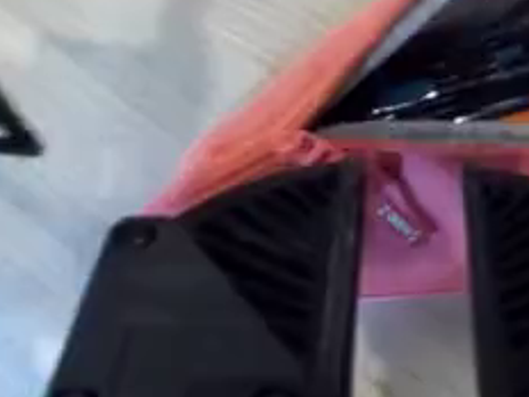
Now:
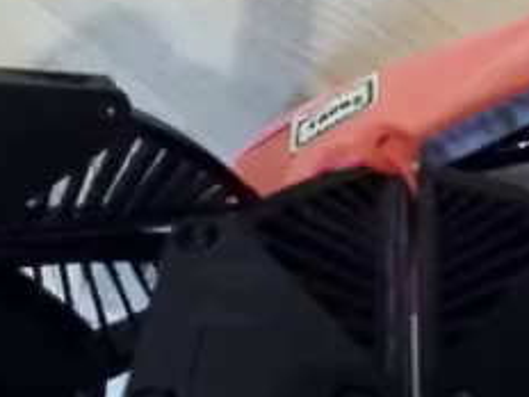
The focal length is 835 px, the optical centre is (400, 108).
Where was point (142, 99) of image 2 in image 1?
[97, 93]
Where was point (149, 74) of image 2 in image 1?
[109, 74]
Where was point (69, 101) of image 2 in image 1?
moved
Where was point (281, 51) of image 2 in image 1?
[236, 50]
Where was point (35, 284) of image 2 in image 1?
moved
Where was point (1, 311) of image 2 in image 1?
moved
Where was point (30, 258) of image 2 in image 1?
moved
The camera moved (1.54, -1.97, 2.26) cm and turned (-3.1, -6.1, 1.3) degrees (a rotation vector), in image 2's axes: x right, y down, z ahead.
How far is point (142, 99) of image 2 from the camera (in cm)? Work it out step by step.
Same point in image 1: (97, 93)
Lens distortion: small
With the camera's turn undone = (97, 93) rotated by (3.1, 6.1, -1.3) degrees = (193, 55)
Disparity in x = 193 - 142 = 51 px
Pixels from centre = 193 - 400 = -207 px
Depth = (focal length * move right - pixels from centre * move ahead) / disparity = (835 * 1.54 - (-207) * 2.26) / 51 = (1285.9 - (-467.82)) / 51 = 1753.72 / 51 = 34.4 cm
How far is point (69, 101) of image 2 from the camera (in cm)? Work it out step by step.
Same point in image 1: it moved, so can't triangulate
Depth ≈ 18.9 cm
